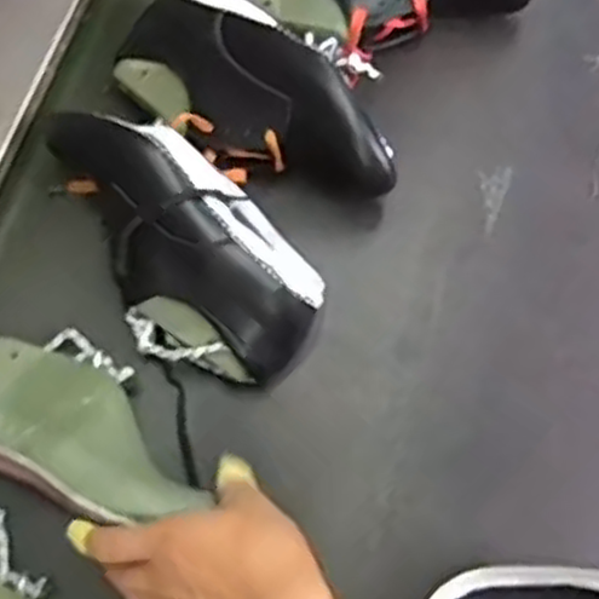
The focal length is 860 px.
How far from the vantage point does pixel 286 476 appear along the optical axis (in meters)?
0.600

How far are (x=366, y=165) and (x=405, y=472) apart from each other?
0.222 metres

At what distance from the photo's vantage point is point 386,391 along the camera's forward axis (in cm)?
62.4

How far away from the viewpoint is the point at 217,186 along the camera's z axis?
597 mm

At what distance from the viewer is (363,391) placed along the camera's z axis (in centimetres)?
62.4

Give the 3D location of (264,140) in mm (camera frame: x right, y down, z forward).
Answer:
(-26, -118, 637)

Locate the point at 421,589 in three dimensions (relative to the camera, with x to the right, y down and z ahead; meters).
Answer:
(0.082, 0.194, 0.574)

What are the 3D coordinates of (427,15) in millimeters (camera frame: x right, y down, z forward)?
(106, -236, 706)

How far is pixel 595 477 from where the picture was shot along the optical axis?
1.974ft

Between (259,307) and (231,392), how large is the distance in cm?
7.3

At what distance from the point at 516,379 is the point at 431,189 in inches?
6.45

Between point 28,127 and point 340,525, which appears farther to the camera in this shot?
point 28,127

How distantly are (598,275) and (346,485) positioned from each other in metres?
0.252

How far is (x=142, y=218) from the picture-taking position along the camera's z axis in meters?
0.594

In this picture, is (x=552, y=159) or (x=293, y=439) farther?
(x=552, y=159)

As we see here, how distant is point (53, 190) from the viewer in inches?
26.45

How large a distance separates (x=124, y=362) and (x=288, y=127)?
21.2 centimetres

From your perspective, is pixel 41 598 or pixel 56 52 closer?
pixel 41 598

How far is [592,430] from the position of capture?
61.4 centimetres

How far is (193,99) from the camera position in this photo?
0.647m

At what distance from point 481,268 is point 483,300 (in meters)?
0.027
